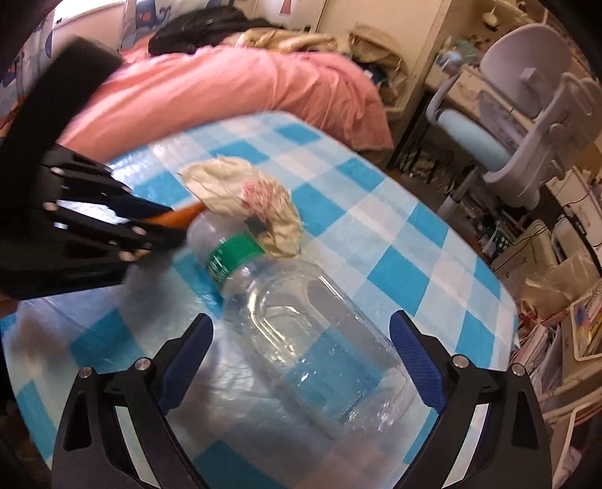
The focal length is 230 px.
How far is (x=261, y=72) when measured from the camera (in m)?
0.351

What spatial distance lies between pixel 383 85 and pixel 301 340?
0.767 m

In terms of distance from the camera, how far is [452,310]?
0.190 meters

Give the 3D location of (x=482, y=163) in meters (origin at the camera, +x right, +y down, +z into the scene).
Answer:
(0.433, -0.213, 0.393)

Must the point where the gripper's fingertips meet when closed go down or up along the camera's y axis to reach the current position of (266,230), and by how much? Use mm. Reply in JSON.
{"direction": "up", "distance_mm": 52}

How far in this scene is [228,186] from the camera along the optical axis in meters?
0.143

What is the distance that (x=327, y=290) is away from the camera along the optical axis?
114mm

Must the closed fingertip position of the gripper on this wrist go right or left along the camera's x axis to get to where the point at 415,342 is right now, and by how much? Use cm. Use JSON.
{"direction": "right", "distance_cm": 4.7}

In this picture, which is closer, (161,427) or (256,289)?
(161,427)

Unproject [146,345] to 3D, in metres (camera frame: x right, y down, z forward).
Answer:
(-0.100, 0.060, 0.116)

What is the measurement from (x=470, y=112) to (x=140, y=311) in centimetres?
121.5

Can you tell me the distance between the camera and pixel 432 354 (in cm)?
7.3

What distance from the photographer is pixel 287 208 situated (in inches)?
6.67

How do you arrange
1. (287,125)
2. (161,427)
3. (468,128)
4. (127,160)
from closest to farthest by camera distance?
(161,427) < (127,160) < (287,125) < (468,128)

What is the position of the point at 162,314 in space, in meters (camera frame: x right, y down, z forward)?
(-0.093, 0.042, 0.132)

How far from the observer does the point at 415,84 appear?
0.720m

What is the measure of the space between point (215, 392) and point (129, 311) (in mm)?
81

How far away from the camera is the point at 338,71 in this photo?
0.496m

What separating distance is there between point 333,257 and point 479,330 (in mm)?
182

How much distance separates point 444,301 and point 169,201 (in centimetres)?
28.2

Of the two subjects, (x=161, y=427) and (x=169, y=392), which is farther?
(x=169, y=392)

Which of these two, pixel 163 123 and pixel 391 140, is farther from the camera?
pixel 391 140

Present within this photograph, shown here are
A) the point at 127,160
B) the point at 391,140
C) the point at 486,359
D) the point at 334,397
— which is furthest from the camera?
the point at 391,140

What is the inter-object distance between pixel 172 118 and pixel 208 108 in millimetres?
59

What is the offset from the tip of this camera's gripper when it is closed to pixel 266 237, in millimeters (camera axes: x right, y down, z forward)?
(-25, -47, 29)

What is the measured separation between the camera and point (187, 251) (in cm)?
16.5

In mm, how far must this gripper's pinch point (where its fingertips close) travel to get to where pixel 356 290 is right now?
68
